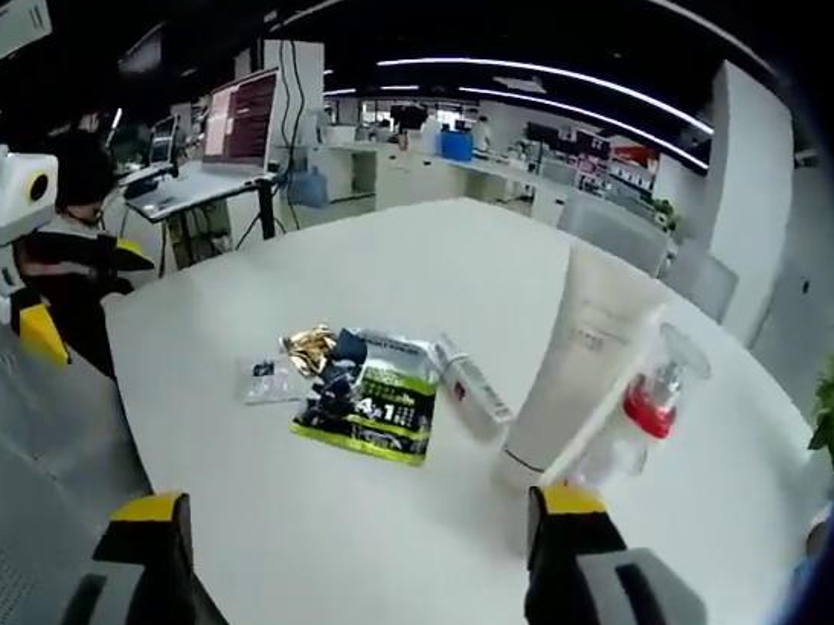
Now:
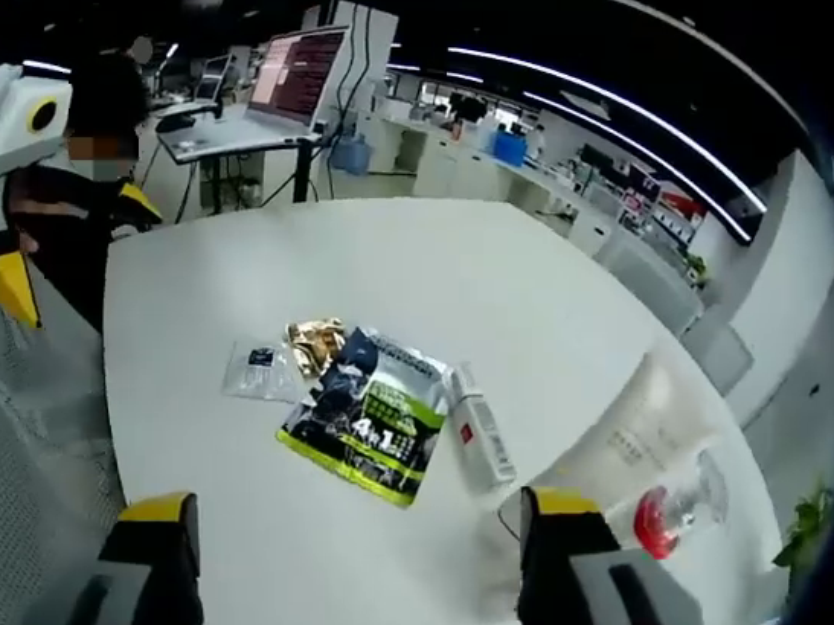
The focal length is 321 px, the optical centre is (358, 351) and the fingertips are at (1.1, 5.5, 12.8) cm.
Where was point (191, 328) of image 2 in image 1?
[196, 358]
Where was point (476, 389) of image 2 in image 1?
[460, 353]
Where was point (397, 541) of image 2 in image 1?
[413, 496]
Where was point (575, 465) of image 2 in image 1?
[551, 374]
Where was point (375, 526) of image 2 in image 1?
[391, 487]
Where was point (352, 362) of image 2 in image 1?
[345, 356]
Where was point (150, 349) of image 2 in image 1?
[163, 383]
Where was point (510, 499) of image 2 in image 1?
[511, 435]
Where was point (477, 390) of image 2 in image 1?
[462, 353]
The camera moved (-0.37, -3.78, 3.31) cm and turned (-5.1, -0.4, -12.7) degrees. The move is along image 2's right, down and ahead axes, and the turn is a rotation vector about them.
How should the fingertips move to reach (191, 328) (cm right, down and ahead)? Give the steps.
Match in image 1: (196, 358)
Lens distortion: significant, but it mostly cancels in the depth
Without the rotation = (196, 358) rotated by (5.1, 0.4, 12.7) degrees = (203, 294)
Shift in y = 294 - 328 = -34 px
Pixels from centre = 294 - 351 = -57 px
Depth = (focal length × move down - pixels from centre × move ahead) / shift = (321 × (-3.78) - (-57) × 3.31) / (-34) = (-1213.38 - (-188.67)) / (-34) = -1024.71 / (-34) = 30.1 cm
Right of the camera ≈ -17.4 cm
Down from the camera ≈ -2.4 cm
From the fingertips = (right, down, depth) - fingertips = (-17.4, -2.4, 30.1) - (1.1, 5.5, 12.8) = (-18.5, -7.9, 17.3) cm
Between the fingers? no
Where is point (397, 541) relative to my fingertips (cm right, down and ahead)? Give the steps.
Match in image 1: (413, 496)
Lens distortion: too large to triangulate
Depth by eye ≈ 19.8 cm
Right of the camera ≈ 2.8 cm
Down from the camera ≈ 13.5 cm
From the fingertips = (right, down, depth) - fingertips = (2.8, 13.5, 19.8) - (1.1, 5.5, 12.8) = (1.7, 8.0, 7.0) cm
Between the fingers? no
